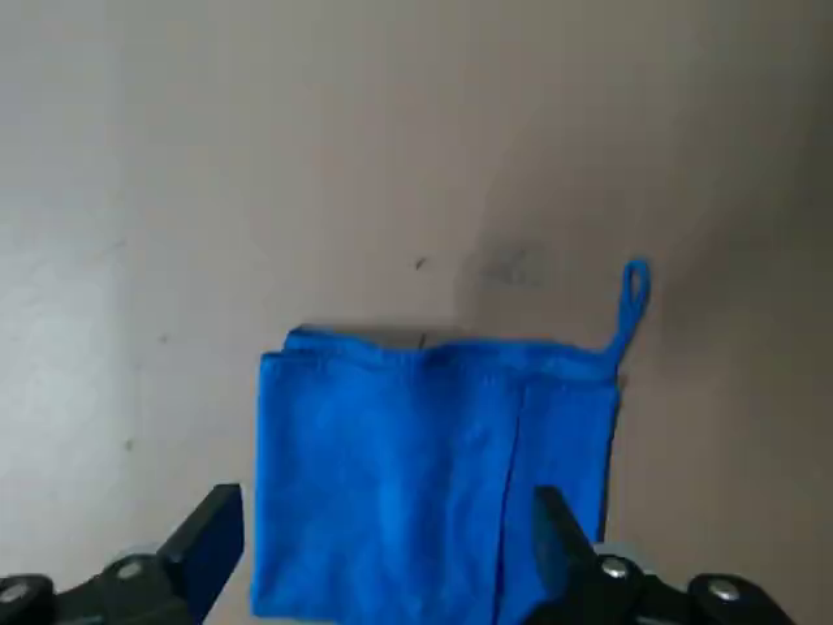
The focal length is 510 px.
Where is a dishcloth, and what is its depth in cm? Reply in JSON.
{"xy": [435, 470], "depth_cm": 23.9}
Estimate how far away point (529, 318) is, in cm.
23.5
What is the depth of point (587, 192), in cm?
22.5
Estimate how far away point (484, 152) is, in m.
0.220
